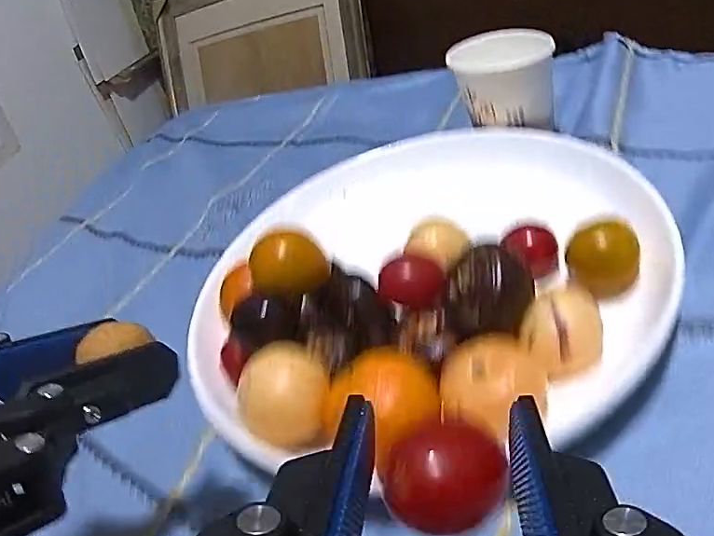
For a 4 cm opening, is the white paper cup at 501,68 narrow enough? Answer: No.
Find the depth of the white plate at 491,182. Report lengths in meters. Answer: That's 0.361 m.
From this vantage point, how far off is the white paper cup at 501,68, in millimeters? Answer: Depth: 339 mm.
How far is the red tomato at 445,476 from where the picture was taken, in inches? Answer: It's roughly 4.8 in from the lens.
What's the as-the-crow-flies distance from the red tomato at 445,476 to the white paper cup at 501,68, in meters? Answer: Straight line: 0.278 m.
